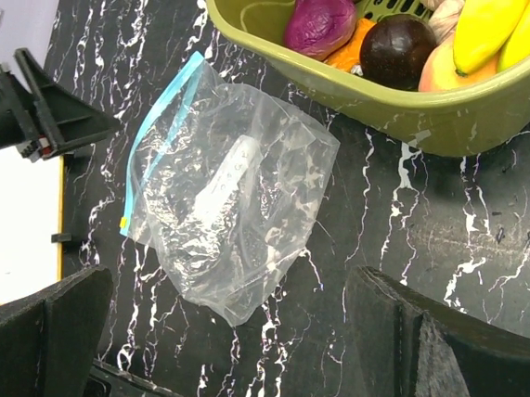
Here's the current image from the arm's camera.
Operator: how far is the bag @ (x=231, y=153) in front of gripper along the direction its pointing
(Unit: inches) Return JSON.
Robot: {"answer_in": 12.2}
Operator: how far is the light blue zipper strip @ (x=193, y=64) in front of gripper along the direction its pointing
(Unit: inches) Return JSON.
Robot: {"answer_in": 16.4}
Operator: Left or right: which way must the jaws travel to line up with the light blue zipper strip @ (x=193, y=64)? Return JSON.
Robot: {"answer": "left"}
